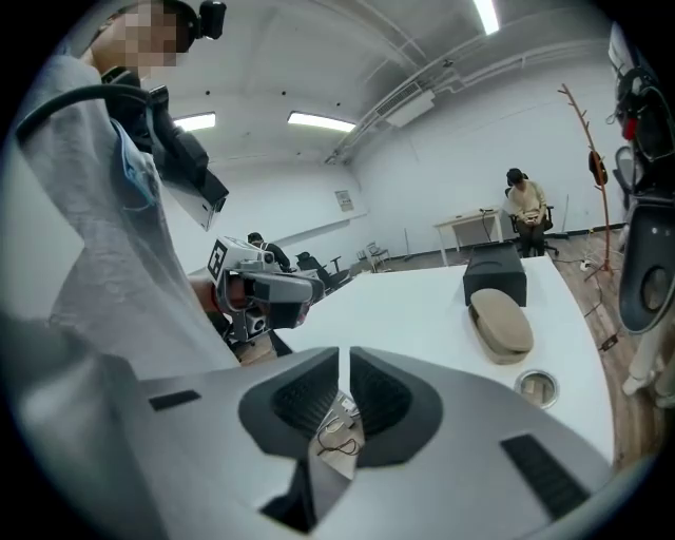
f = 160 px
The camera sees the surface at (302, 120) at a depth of 160.9 cm.
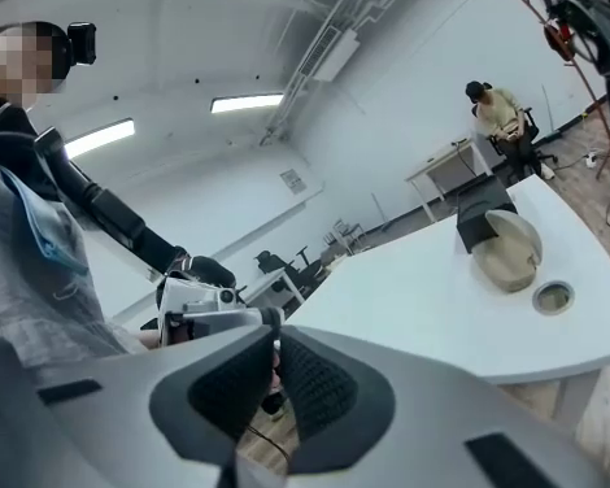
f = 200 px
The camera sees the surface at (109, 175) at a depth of 178.4 cm.
